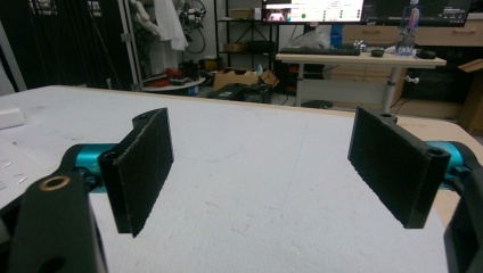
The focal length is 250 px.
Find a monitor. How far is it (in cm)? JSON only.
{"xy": [283, 11], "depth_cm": 160.8}
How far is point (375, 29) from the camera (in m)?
2.160
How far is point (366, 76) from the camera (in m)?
2.274
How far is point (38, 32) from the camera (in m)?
1.287
